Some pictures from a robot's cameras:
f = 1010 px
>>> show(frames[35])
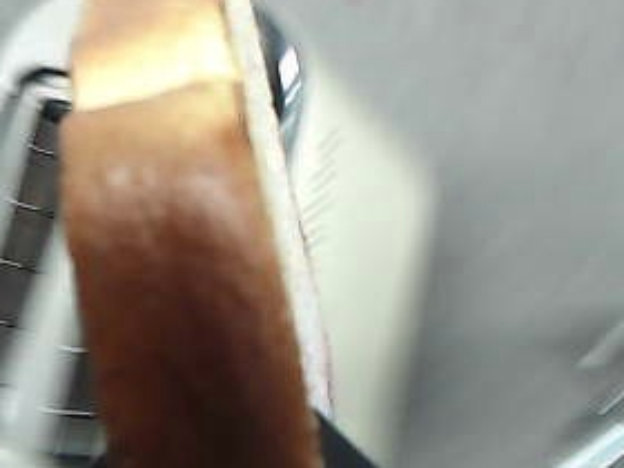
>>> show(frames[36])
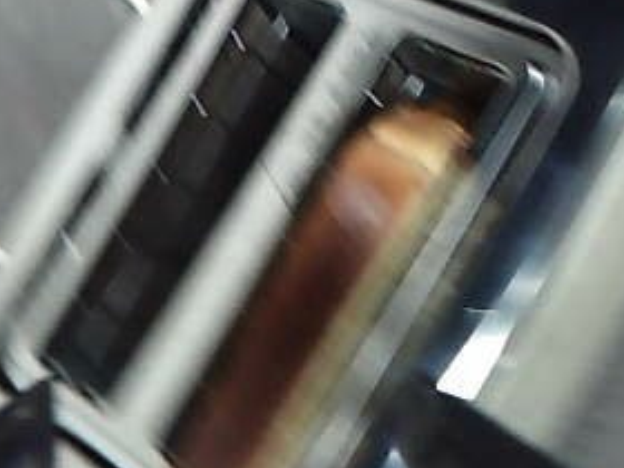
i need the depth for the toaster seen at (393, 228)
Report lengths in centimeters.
Around 25.9 centimeters
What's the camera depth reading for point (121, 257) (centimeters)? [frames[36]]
Around 31.9 centimeters
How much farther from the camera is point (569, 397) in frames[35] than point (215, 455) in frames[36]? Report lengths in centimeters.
20.8 centimeters
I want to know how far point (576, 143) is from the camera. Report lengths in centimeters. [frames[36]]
Around 26.2 centimeters
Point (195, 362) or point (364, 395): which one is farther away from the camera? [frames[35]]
Point (364, 395)
